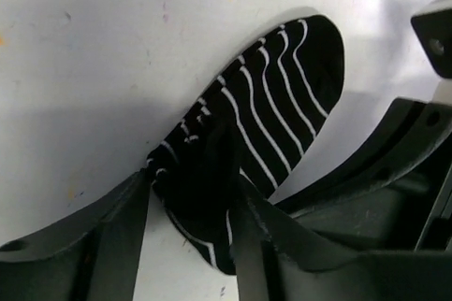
Give me the fingertip distance to the sock at (259,117). Answer in centimetres. around 4.8 cm
